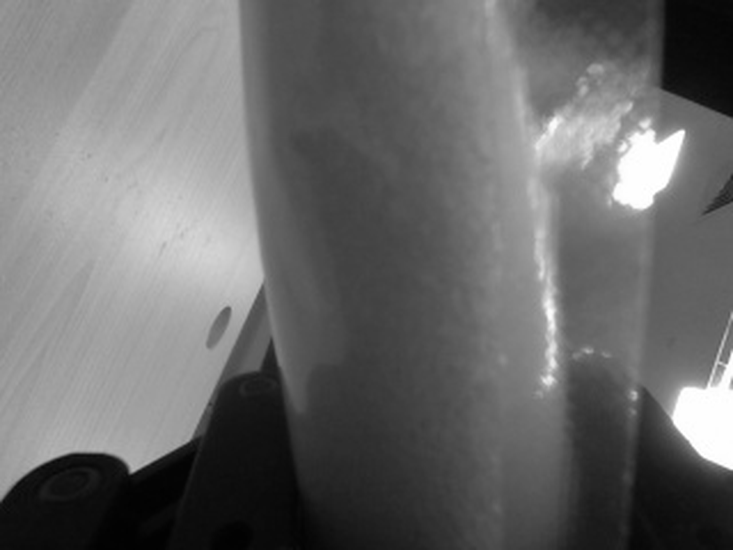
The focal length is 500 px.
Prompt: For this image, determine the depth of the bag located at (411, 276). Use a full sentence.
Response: The z-distance from the camera to the bag located at (411, 276) is 0.058 m.

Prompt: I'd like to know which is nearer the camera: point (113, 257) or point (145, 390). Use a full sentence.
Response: Point (113, 257) and point (145, 390) differ in depth, and the closer of them is point (113, 257).

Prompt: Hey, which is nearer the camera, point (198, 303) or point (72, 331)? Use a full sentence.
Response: Of point (198, 303) and point (72, 331), the shallower in depth is point (72, 331).

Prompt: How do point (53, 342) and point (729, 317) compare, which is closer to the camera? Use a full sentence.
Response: Of point (53, 342) and point (729, 317), the shallower in depth is point (53, 342).

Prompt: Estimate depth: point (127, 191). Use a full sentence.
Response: The camera's distance to point (127, 191) comes out to 0.292 m.

